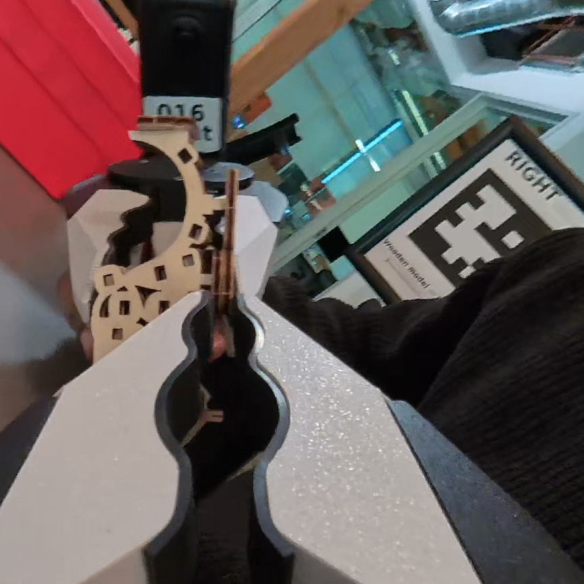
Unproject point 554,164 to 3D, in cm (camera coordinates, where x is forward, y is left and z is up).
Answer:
(83.7, -36.3, 17.2)

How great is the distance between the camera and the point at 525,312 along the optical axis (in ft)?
1.092

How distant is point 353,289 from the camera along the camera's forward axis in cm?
321.8

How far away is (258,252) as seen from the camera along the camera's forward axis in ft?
0.644

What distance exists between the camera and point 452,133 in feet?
13.316

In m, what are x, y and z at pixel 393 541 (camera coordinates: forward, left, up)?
(0.070, -0.013, -0.033)

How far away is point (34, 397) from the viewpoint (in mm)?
222

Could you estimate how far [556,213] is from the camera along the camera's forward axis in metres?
0.823

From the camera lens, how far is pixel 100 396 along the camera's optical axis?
0.090 m

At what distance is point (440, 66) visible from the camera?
4407mm

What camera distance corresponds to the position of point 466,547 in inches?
2.74
